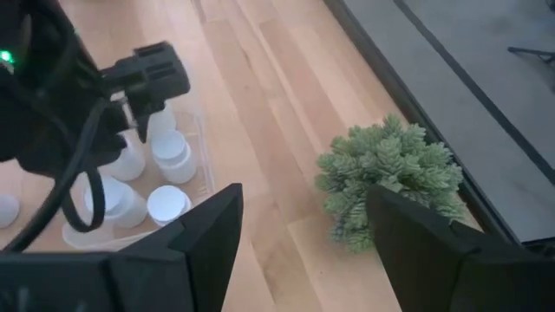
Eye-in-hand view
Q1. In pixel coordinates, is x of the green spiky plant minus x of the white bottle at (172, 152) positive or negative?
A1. positive

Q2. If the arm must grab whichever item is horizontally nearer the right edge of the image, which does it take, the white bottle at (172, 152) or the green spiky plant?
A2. the green spiky plant

